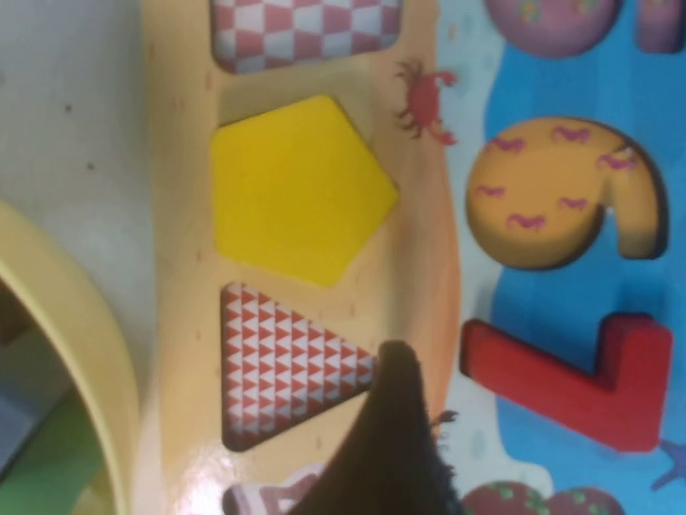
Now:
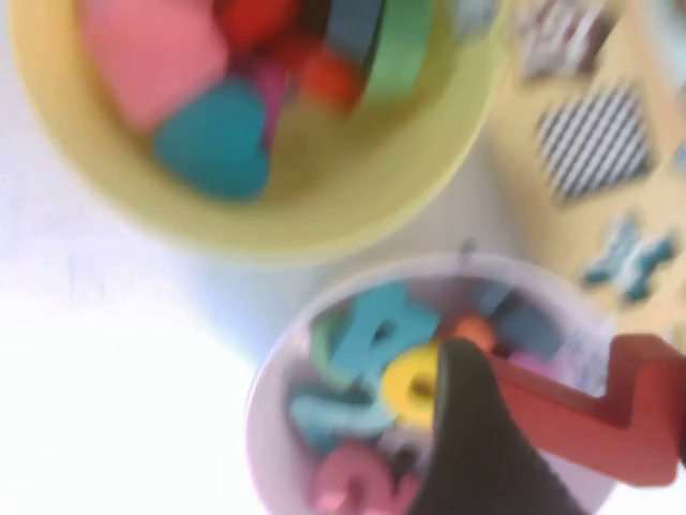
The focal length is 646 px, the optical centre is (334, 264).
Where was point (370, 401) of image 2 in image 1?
out of view
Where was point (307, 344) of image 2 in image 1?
out of view
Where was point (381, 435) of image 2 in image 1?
out of view
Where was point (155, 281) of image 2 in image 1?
out of view
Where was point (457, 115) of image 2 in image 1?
out of view
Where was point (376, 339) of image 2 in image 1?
out of view
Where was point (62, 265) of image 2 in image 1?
out of view
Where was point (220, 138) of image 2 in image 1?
out of view
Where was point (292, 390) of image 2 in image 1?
out of view
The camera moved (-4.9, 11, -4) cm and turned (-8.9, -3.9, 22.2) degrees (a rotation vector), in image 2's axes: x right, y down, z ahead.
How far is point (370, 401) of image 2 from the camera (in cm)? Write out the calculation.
Match in image 1: out of view, so can't triangulate
Depth ~ 22.1 cm
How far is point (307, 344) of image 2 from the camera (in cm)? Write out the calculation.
Match in image 1: out of view, so can't triangulate
Depth ~ 21.7 cm
